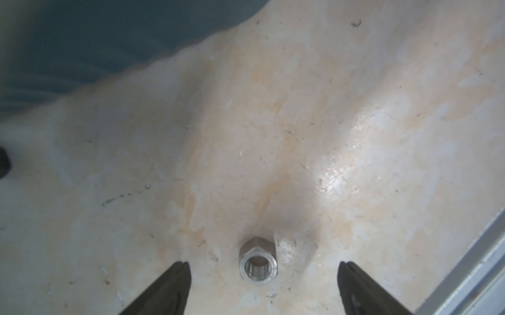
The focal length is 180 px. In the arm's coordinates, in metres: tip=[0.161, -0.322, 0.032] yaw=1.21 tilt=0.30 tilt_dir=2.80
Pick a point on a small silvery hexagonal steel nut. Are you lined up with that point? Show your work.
Small silvery hexagonal steel nut: at (256, 255)
Where the gripper would land: (258, 252)
Error right in the picture: about -0.002 m
Error up in the picture: about -0.002 m
Picture right, in the arm's axes = (cos(yaw), sin(yaw)) = (cos(1.21), sin(1.21)) = (0.353, 0.936)
Picture up, in the arm's axes = (-sin(yaw), cos(yaw)) = (-0.936, 0.353)
Move = error right * picture right + error up * picture up = -0.002 * (0.353, 0.936) + (-0.002) * (-0.936, 0.353) = (0.001, -0.003) m
Goal = tip + move = (0.161, -0.322) + (0.001, -0.003) = (0.162, -0.325) m
Distance to move = sqrt(0.001^2 + (-0.003)^2) = 0.003 m
Lined up (within 0.02 m)? 0.003 < 0.02, so yes
